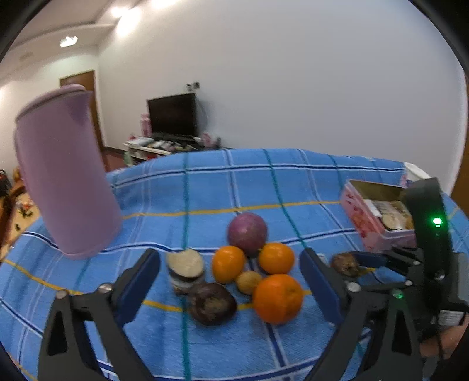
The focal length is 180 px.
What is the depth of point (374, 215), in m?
0.197
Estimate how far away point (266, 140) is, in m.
1.415
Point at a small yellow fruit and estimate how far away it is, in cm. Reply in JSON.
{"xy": [248, 281], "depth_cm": 16.3}
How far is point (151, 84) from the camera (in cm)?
178.4
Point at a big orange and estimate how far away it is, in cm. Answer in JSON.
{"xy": [277, 298], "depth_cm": 12.4}
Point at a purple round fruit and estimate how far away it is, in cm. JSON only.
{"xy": [248, 228], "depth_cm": 19.1}
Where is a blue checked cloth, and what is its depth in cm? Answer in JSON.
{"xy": [194, 193], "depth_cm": 29.5}
